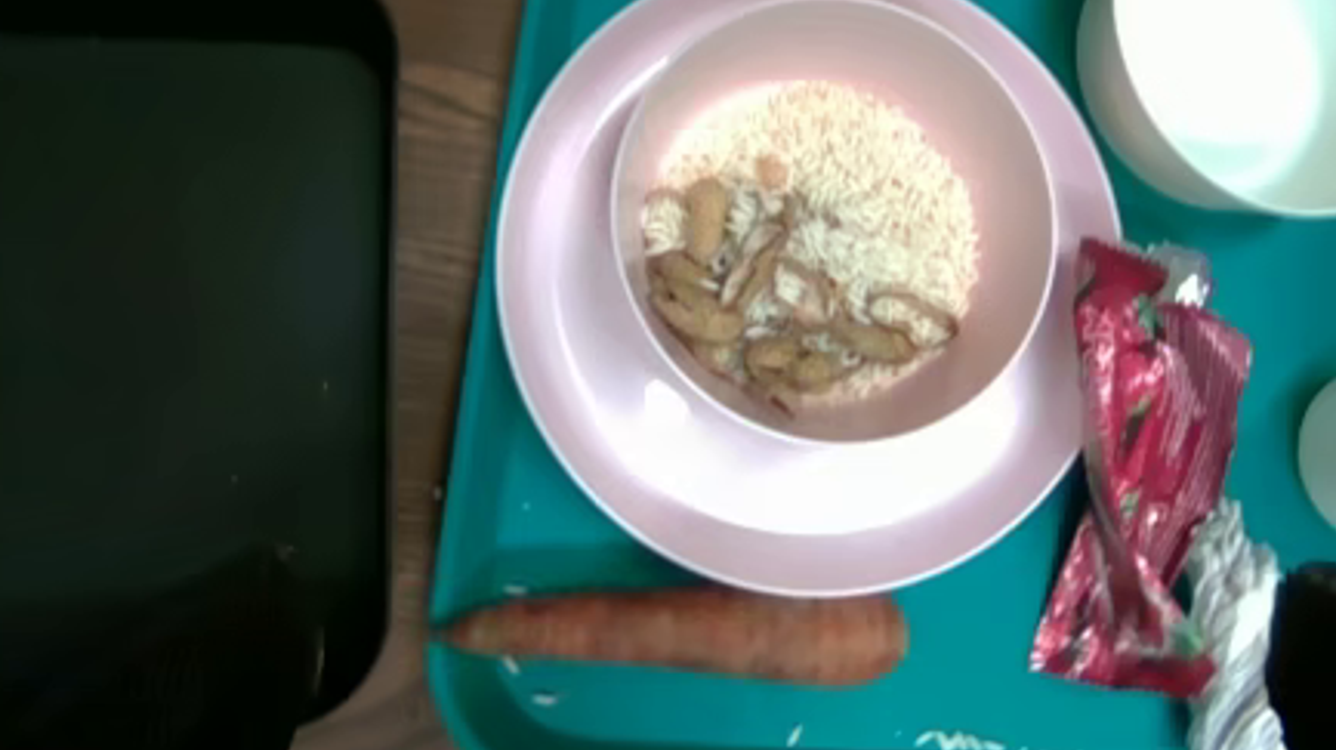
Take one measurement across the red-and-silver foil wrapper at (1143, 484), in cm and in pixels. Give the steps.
True size ≈ 13.3 cm
Endpoints: (1120, 686), (1171, 250)
Apparent size = √((1171 - 1120)² + (686 - 250)²) = 439 px
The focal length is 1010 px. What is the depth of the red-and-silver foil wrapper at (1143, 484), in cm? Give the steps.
Distance from the camera = focal length × true size / apparent size = 1010 × 13.3 / 439 = 30.6 cm
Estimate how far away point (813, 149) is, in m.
0.298
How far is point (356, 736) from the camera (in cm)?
26.4
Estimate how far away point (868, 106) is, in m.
0.305
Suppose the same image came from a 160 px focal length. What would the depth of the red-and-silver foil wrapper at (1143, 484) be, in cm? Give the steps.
Distance from the camera = focal length × true size / apparent size = 160 × 13.3 / 439 = 4.8 cm
